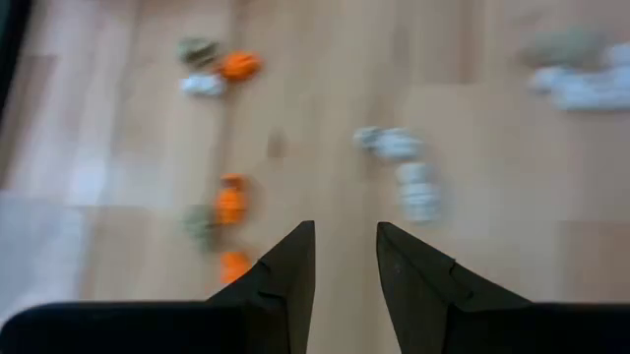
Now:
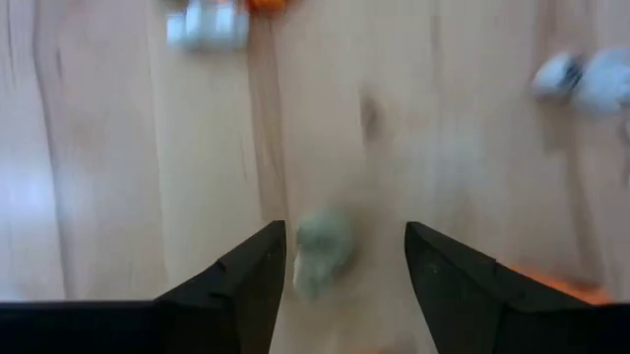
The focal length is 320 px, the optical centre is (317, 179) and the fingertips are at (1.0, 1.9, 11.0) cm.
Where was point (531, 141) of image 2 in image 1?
[351, 172]
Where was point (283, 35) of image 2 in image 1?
[243, 95]
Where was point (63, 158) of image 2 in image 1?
[116, 152]
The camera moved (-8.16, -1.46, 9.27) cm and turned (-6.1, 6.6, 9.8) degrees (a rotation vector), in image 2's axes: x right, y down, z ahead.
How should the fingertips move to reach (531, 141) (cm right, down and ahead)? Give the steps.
Same point in image 1: (351, 172)
Lens distortion: small
Corrected for the turn = (351, 172) rotated by (6.1, -6.6, -9.8) degrees = (310, 135)
Parallax in x = 310 − 531 = -221 px
Pixels from centre = 310 − 317 = -7 px
Depth = (focal length × move right − pixels from centre × move ahead) ÷ parallax = (320 × (-8.16) − (-7) × 9.27) ÷ (-221) = (-2611.2 − (-64.89)) ÷ (-221) = -2546.31 ÷ (-221) = 11.5 cm
Right of the camera = (x − centre x) × depth ÷ focal length = (531 − 317) × 11.5 ÷ 320 = 7.7 cm
Down from the camera = (y − centre y) × depth ÷ focal length = (141 − 179) × 11.5 ÷ 320 = -1.4 cm
Offset = (right, down, depth) − fingertips = (7.7, -1.4, 11.5) − (1.0, 1.9, 11.0) = (6.7, -3.3, 0.5) cm
Between the fingers? no
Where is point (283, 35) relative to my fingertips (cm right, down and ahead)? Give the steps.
Same point in image 1: (243, 95)
Lens distortion: small
Corrected for the turn = (243, 95) rotated by (6.1, -6.6, -9.8) degrees = (182, 72)
Parallax in x = 182 − 283 = -101 px
Pixels from centre = 182 − 317 = -135 px
Depth = (focal length × move right − pixels from centre × move ahead) ÷ parallax = (320 × (-8.16) − (-135) × 9.27) ÷ (-101) = (-2611.2 − (-1251.45)) ÷ (-101) = -1359.75 ÷ (-101) = 13.5 cm
Right of the camera = (x − centre x) × depth ÷ focal length = (283 − 317) × 13.5 ÷ 320 = -1.4 cm
Down from the camera = (y − centre y) × depth ÷ focal length = (35 − 179) × 13.5 ÷ 320 = -6.1 cm
Offset = (right, down, depth) − fingertips = (-1.4, -6.1, 13.5) − (1.0, 1.9, 11.0) = (-2.4, -8.0, 2.5) cm
Between the fingers? no
